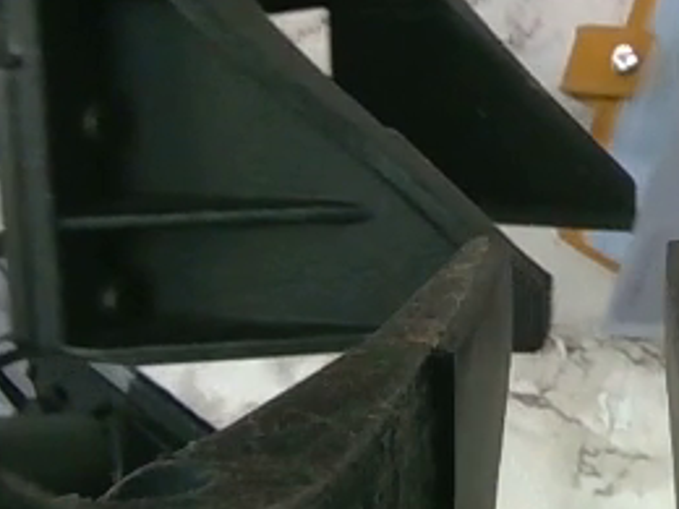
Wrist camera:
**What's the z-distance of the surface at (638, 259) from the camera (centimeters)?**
32.7 centimeters

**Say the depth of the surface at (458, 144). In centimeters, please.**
26.9 centimeters

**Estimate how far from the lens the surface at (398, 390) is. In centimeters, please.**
9.6 centimeters

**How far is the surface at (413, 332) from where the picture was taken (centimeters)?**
11.1 centimeters

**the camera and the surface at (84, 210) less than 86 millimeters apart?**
No

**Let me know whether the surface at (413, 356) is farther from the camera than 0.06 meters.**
Yes

